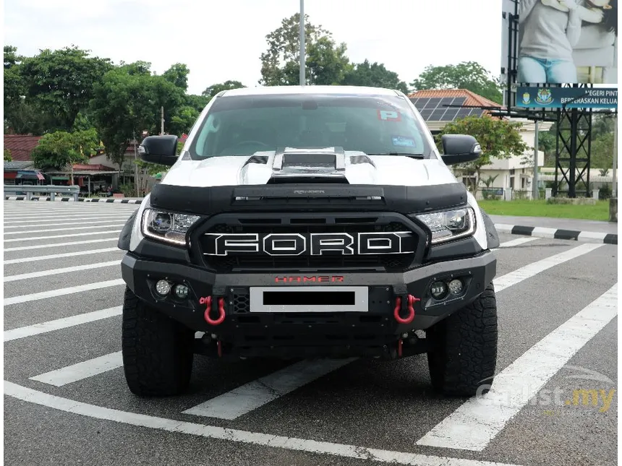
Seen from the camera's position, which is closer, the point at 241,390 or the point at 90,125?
the point at 241,390

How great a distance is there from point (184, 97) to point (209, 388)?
50.8 m

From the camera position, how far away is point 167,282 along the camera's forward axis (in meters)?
3.89

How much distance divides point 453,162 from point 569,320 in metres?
2.23

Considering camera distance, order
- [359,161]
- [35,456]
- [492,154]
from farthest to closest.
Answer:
1. [492,154]
2. [359,161]
3. [35,456]

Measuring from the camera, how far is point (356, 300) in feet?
12.2

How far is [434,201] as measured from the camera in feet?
12.8

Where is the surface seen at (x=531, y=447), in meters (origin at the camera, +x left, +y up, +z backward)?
(-1.03, -1.00, -3.66)

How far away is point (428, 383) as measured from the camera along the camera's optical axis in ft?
15.3

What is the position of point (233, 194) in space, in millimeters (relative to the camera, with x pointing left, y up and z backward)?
(373, 186, -3803)

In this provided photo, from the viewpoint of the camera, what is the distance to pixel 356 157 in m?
4.57

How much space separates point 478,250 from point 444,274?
0.93 feet

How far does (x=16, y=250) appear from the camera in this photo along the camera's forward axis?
39.0ft

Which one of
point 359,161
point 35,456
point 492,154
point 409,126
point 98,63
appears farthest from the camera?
point 98,63

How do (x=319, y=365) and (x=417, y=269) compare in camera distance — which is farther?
(x=319, y=365)

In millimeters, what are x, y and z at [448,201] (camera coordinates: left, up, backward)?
(-695, 160, -3959)

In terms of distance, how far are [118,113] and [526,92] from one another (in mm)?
30029

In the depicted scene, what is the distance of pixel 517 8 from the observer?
34.4 m

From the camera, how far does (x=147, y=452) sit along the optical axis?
358 cm

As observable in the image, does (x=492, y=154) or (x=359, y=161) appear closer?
(x=359, y=161)

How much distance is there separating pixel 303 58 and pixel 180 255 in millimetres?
20070

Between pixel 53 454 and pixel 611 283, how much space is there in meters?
7.13

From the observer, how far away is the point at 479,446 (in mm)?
3645
